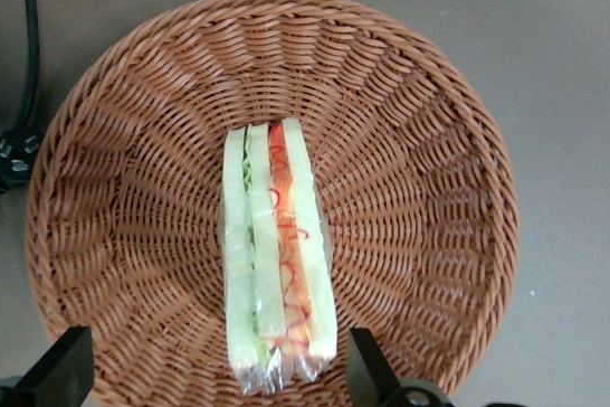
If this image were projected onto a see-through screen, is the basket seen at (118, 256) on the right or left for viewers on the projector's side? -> left
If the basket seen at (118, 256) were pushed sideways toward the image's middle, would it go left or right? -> right
